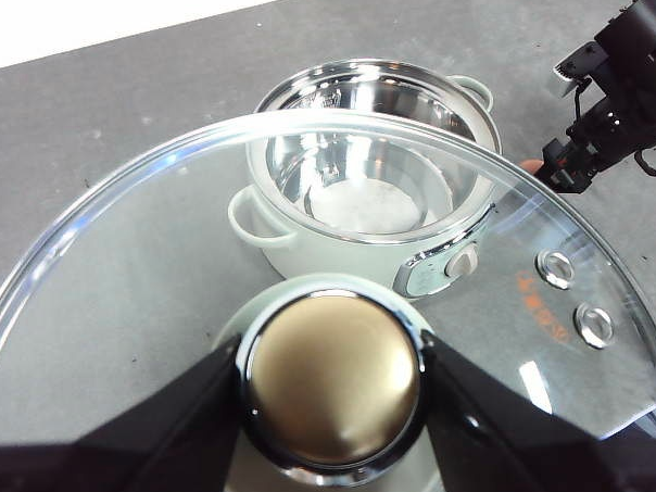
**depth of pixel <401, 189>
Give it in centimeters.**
Roughly 55.3 cm from the viewpoint.

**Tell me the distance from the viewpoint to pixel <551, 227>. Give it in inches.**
7.6 in.

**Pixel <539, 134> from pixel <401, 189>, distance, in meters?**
Best guess: 0.243 m.

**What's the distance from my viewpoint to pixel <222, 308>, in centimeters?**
50.7 cm, roughly.

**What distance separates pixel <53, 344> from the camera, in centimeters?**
Approximately 48.4 cm.

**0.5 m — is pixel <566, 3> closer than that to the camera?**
no

